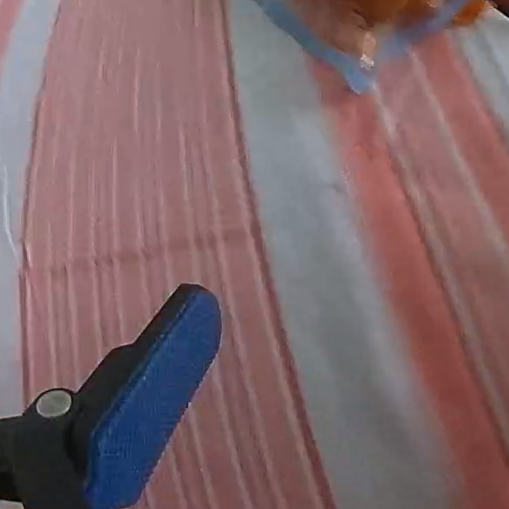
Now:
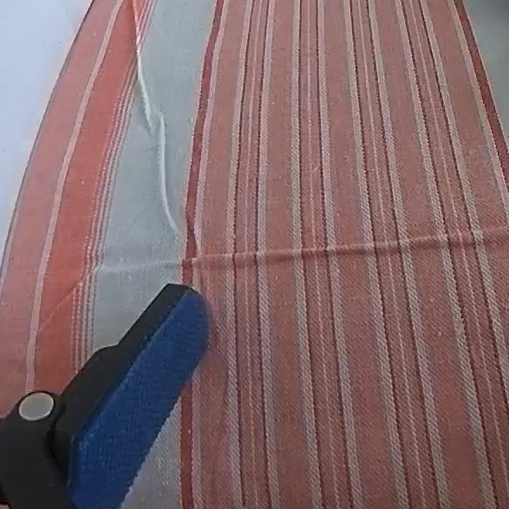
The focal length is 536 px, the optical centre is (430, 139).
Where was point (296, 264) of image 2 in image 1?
[92, 269]
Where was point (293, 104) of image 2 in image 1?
[93, 139]
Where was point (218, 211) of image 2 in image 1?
[41, 231]
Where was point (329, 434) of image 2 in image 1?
hidden
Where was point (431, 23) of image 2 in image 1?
[201, 55]
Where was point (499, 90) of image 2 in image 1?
[247, 105]
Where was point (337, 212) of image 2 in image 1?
[119, 221]
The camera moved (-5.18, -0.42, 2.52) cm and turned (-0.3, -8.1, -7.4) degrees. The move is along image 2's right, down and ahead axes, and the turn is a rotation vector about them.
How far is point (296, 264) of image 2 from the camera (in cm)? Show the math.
Match in image 1: (92, 269)
Lens distortion: too large to triangulate
Depth ≈ 11.5 cm
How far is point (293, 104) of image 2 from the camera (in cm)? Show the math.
Match in image 1: (93, 139)
Lens distortion: too large to triangulate
Depth ≈ 14.3 cm
